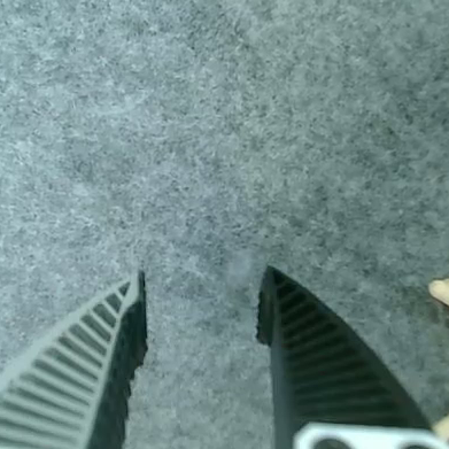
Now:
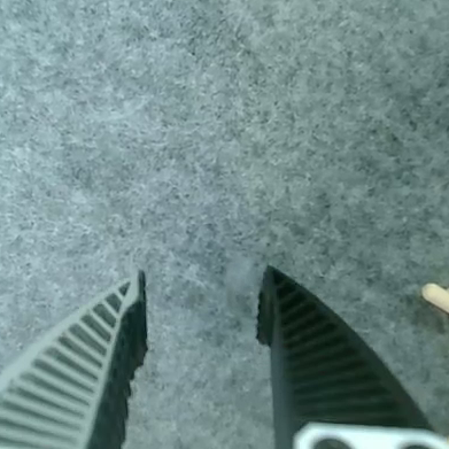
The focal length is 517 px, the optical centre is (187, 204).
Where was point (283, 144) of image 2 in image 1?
[281, 137]
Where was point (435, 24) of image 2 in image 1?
[432, 18]
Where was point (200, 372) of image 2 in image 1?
[199, 361]
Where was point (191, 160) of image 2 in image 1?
[190, 153]
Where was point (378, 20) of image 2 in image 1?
[375, 14]
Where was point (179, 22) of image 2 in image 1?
[179, 16]
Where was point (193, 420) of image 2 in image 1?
[193, 407]
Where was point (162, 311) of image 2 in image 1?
[162, 302]
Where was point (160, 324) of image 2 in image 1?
[160, 314]
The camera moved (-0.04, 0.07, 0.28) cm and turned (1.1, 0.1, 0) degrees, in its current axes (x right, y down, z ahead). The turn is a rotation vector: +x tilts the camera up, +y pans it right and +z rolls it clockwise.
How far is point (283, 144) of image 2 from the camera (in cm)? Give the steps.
Same point in image 1: (281, 137)
Lens distortion: small
Without the rotation = (281, 137) rotated by (-1.1, -0.1, 0) degrees = (280, 147)
Disparity in x = 280 − 283 = -3 px, too small to triangulate
Depth ≈ 16.0 cm
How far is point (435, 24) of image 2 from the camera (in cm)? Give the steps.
Same point in image 1: (432, 18)
Lens distortion: small
Without the rotation = (432, 18) rotated by (-1.1, -0.1, 0) degrees = (429, 29)
Disparity in x = 429 − 435 = -6 px, too small to triangulate
Depth ≈ 15.9 cm
